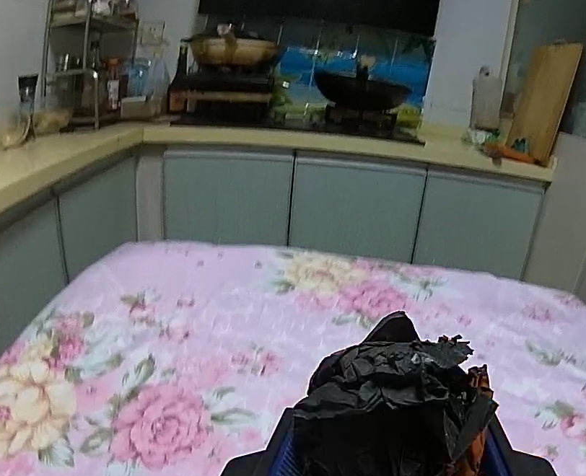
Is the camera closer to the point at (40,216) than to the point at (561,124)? Yes.
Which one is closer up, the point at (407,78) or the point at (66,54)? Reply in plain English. Looks like the point at (66,54).
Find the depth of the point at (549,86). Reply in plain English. I'd say 114.6 centimeters.
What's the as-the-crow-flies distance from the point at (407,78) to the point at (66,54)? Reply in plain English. Estimated: 121.8 centimeters.
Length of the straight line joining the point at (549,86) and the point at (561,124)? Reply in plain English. Looks like 13.0 centimeters.
